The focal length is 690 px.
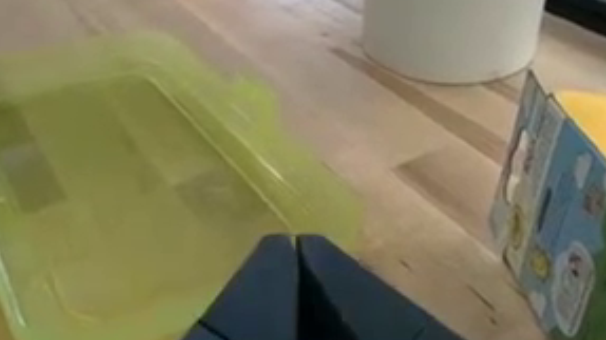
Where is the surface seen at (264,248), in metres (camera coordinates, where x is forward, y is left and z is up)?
(0.101, 0.006, -0.011)

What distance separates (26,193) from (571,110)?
229 mm

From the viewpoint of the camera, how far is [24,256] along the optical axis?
0.903ft

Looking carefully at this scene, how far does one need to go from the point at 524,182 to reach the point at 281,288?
18.5 centimetres

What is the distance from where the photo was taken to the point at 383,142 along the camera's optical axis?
1.118 ft

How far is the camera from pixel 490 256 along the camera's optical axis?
27.9 cm

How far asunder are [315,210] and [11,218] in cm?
13.4

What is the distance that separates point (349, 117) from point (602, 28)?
174mm

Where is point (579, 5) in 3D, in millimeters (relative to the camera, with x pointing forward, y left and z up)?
(432, -166, 100)

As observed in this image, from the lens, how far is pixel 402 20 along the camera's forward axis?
0.37 m

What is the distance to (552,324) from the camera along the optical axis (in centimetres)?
24.0

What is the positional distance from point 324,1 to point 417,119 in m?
0.15

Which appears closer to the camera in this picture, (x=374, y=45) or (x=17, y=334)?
(x=17, y=334)

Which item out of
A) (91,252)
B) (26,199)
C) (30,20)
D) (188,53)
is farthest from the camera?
(30,20)

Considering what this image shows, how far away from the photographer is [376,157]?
0.33m

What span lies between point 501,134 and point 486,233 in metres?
0.07

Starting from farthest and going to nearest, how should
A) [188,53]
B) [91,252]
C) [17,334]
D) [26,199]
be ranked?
[188,53] > [26,199] > [91,252] > [17,334]

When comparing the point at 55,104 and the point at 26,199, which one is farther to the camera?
the point at 55,104

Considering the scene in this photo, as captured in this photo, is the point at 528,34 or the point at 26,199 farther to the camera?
the point at 528,34

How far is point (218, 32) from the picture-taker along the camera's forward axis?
1.441ft

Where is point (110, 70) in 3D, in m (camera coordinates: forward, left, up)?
(0.400, 0.115, 0.059)

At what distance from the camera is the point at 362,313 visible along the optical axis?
7.9cm

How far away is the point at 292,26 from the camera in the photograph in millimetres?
445
